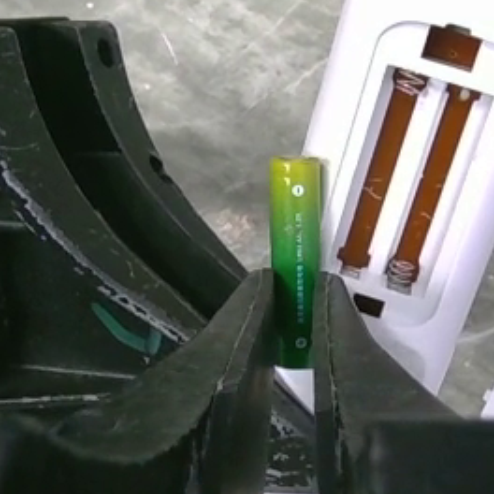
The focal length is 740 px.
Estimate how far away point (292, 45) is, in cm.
36.3
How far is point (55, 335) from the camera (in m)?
0.160
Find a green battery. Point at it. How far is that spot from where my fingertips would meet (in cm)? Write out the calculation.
Where the fingertips would meet: pixel (294, 287), depth ≈ 14.9 cm
Green battery: pixel (296, 176), depth ≈ 13.8 cm
Forward = object depth - fingertip depth = 13.8 - 14.9 = -1.1 cm
Right of the fingertips ≈ 0.1 cm
Down from the fingertips ≈ -2.2 cm
Total distance = sqrt(forward^2 + right^2 + down^2) = sqrt((-1.1)^2 + 0.1^2 + (-2.2)^2) = 2.5 cm
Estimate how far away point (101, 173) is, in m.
0.179
